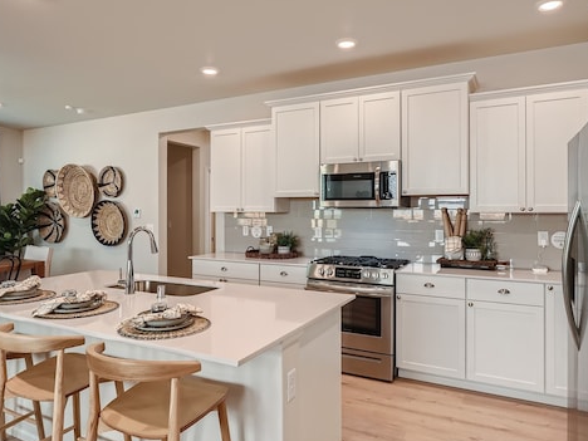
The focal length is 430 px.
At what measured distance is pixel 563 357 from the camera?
292 centimetres

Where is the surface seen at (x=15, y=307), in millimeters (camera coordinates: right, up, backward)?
(-1385, -432, -2118)

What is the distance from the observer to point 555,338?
9.58 feet

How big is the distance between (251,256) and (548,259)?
8.44ft

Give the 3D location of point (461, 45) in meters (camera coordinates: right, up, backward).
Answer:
(1.27, 1.32, -3.32)

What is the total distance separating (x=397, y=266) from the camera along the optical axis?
358cm

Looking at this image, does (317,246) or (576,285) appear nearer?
(576,285)

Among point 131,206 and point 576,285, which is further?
point 131,206

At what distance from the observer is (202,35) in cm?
310

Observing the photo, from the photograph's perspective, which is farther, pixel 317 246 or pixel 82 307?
pixel 317 246

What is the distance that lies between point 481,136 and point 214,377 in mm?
2669

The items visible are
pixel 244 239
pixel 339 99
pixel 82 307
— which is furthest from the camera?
pixel 244 239

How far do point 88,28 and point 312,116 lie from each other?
1.91 m

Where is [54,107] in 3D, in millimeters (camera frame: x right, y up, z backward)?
(-2876, 1356, -5145)

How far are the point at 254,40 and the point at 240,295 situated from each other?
6.26 ft

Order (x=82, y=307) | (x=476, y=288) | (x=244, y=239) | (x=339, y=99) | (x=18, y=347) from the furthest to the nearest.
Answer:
(x=244, y=239)
(x=339, y=99)
(x=476, y=288)
(x=82, y=307)
(x=18, y=347)

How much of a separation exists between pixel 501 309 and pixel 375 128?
5.66ft

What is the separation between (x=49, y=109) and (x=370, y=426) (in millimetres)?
5068

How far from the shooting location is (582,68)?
330 centimetres

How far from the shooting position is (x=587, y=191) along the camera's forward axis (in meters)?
1.76

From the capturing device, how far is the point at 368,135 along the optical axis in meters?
3.73

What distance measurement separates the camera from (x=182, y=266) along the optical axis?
6.62 metres

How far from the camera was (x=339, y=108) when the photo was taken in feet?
12.6
